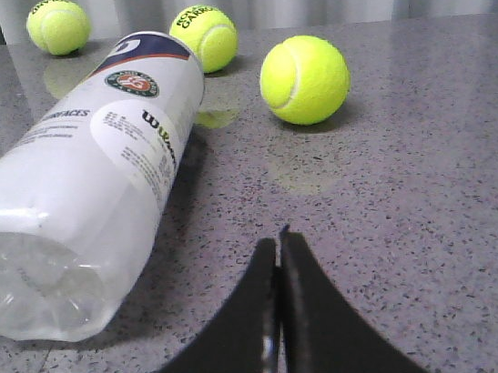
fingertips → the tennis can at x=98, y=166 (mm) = 98
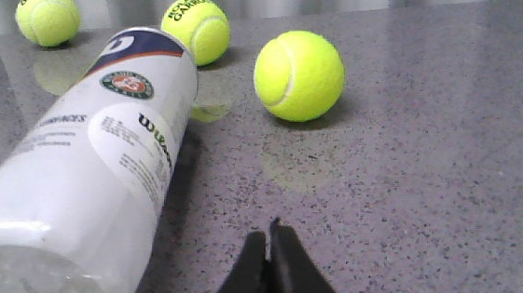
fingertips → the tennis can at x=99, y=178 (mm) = 97
